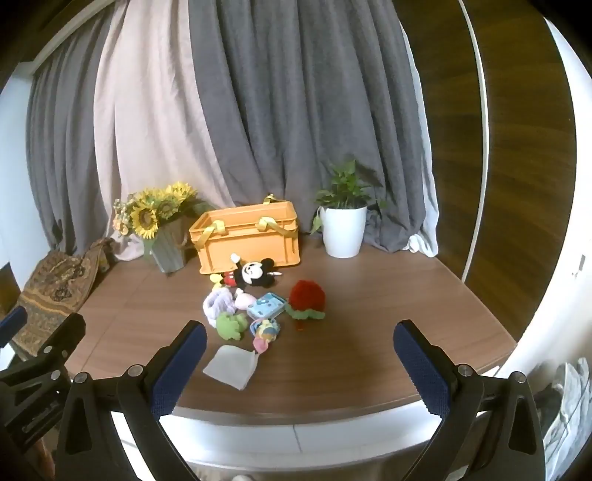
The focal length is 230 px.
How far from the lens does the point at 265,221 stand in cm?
55.2

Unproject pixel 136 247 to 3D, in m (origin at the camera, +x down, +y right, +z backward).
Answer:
(-0.029, -0.674, -0.765)

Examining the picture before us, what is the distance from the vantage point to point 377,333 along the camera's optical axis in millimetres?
395

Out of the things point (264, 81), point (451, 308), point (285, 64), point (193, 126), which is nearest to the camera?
point (451, 308)

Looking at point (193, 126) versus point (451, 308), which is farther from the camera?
point (193, 126)

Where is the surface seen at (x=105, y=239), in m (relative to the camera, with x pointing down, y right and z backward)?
(-0.057, -0.774, -0.662)

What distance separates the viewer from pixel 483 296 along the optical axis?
414 mm

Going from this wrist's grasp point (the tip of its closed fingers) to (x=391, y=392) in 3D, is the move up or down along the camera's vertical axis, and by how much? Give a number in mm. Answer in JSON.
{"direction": "down", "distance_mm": 173}

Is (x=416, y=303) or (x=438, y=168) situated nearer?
(x=416, y=303)

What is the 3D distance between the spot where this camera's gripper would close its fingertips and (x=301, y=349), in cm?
27.9

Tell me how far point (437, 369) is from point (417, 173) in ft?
2.056

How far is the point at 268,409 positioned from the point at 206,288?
1.233 ft

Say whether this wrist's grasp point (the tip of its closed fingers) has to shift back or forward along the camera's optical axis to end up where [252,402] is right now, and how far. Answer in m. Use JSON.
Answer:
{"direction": "forward", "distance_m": 0.153}

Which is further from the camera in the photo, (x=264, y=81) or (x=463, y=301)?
(x=264, y=81)

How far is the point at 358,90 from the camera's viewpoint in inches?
20.14

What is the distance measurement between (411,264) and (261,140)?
580 mm

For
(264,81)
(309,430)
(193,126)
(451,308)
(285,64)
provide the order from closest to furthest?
(309,430), (451,308), (285,64), (264,81), (193,126)

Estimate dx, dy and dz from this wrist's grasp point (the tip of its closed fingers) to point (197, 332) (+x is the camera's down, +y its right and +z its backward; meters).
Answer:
(-0.001, -0.047, 0.038)

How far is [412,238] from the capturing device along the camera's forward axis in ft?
2.136

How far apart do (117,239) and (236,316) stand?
0.724 m

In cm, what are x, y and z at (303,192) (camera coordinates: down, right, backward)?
(-19.3, 1.2, -70.1)

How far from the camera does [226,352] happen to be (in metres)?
0.366

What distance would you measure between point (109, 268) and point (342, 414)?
95.0 centimetres

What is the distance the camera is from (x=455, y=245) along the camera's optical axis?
52.7cm

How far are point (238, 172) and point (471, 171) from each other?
0.675 m

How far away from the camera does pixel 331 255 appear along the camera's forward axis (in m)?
0.681

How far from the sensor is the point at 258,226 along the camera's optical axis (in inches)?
21.95
